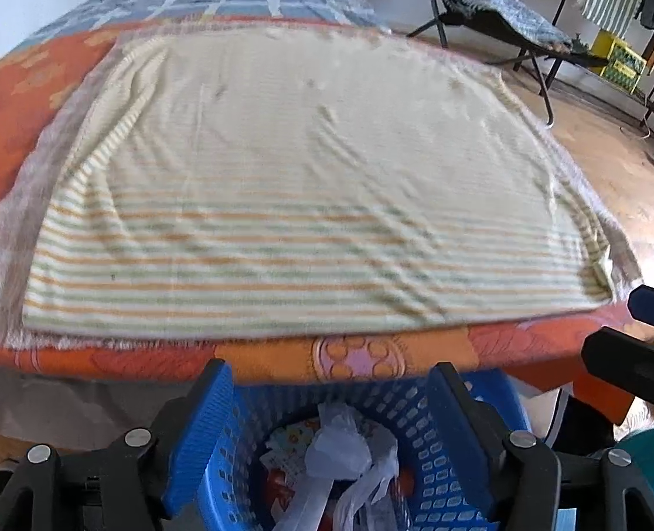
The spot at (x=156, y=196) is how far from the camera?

9.2 in

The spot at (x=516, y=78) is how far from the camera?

60.5 in

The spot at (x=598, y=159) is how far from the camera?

46.4 in

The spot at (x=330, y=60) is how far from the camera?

16.2 in

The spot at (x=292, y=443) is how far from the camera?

15.6 in

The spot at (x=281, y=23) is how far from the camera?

18.7 in

